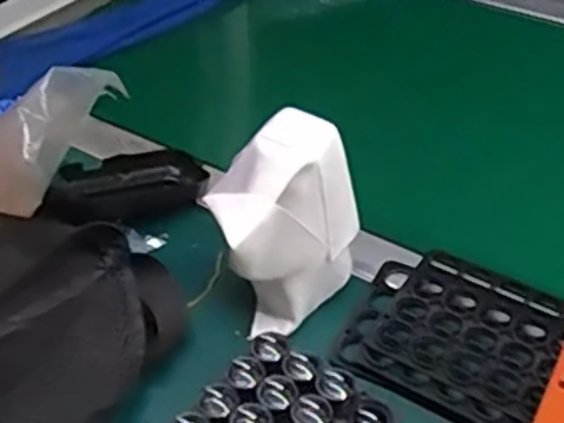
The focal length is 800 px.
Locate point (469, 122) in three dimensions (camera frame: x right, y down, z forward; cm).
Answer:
(26.6, -12.7, 112.3)

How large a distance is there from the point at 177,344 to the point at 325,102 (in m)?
0.614

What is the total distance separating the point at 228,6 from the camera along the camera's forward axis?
3.014ft

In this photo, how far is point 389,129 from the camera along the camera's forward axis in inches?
44.12

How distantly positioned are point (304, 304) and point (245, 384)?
0.085 metres

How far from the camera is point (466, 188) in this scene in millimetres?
1170

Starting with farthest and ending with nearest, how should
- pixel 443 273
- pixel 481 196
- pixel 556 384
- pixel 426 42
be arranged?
pixel 481 196
pixel 426 42
pixel 443 273
pixel 556 384

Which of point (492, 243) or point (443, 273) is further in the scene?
point (492, 243)

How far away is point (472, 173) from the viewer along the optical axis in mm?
1159

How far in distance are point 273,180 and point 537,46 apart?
689mm

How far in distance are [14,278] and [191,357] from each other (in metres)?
0.122

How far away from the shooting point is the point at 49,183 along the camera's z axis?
0.600 meters

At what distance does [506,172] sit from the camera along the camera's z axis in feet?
3.774

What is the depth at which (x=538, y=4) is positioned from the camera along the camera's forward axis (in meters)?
0.941

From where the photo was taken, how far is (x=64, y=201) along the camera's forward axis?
1.989ft

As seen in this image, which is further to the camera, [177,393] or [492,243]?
[492,243]

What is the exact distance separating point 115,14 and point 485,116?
0.536 meters

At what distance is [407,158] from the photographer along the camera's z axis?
115.4cm

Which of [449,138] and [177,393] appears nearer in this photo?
[177,393]

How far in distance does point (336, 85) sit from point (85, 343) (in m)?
0.646

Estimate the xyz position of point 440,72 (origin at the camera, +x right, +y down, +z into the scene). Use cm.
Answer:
(21.5, -18.9, 107.3)

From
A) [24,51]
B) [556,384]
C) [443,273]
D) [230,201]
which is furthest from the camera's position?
[24,51]

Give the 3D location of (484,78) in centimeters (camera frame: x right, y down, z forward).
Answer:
(27.8, -18.3, 108.0)
